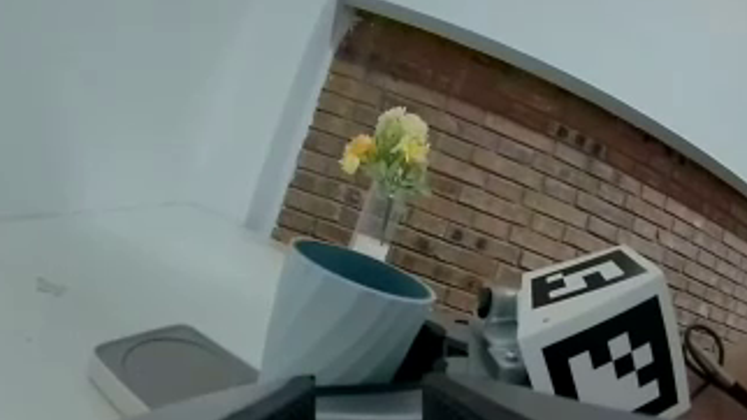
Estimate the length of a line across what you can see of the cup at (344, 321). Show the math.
Real size ≈ 6.9 cm
Endpoints: (272, 305), (417, 337)
Size in the image = sqrt((417 - 272)^2 + (337 - 305)^2) = 148 px
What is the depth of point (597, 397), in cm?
10.5
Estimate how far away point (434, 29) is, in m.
0.856
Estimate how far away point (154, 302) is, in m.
0.309
